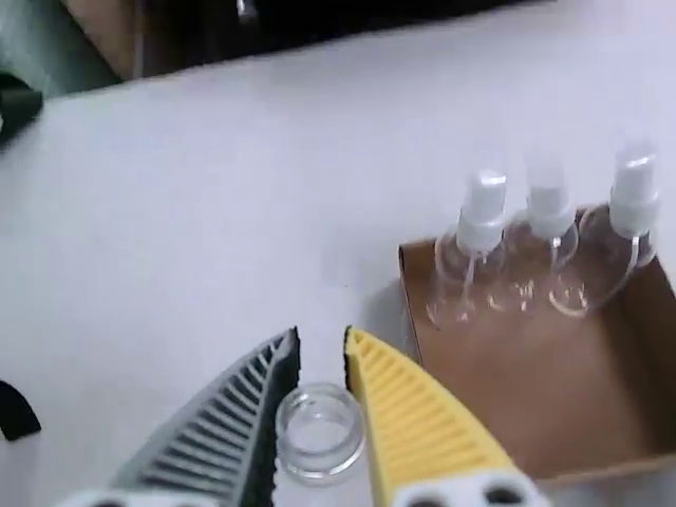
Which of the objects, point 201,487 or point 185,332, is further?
point 185,332

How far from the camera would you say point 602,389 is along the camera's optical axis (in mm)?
312

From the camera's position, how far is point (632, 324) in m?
0.317

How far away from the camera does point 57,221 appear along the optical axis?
0.397m

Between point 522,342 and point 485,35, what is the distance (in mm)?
280

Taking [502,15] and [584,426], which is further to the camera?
[502,15]

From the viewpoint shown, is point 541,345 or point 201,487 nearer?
point 201,487

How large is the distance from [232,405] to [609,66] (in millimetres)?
447

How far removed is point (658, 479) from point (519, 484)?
0.288 m

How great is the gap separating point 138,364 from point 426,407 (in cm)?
29.8

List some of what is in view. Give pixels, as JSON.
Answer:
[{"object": "uncapped clear bottle", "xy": [319, 431]}]

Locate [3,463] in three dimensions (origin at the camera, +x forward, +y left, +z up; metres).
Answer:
(0.325, 0.229, -0.142)

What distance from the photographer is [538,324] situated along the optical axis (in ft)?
1.089

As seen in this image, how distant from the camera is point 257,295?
35.9 cm

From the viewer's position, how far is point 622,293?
323 millimetres

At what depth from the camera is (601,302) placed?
1.078 ft

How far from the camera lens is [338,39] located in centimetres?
46.5

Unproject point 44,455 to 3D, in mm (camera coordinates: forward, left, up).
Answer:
(325, 199, -136)
